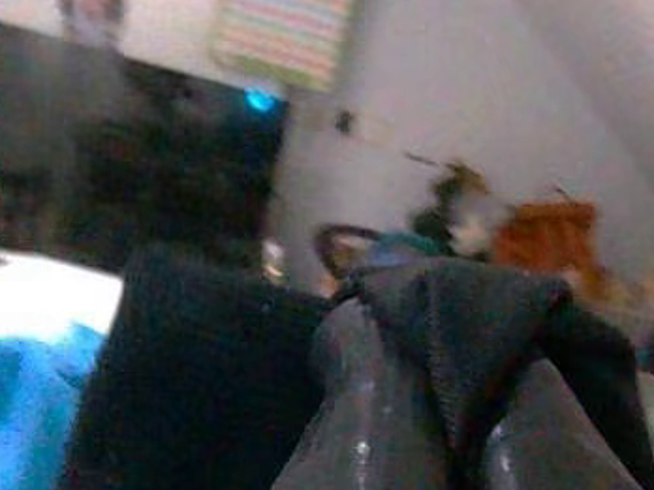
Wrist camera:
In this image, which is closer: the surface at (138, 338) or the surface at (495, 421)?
The surface at (495, 421).
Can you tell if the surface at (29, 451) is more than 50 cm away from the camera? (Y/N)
N.
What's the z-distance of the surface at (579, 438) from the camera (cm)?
~6.6 cm.
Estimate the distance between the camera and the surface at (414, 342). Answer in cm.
~7.6 cm.
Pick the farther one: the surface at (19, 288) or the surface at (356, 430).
The surface at (19, 288).
